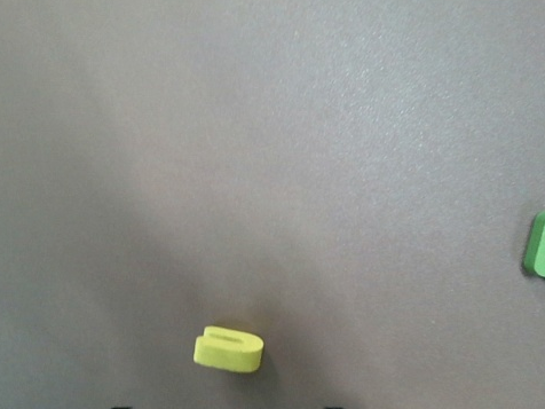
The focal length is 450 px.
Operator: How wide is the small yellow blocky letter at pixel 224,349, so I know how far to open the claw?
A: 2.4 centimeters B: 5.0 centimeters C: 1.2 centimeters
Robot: A
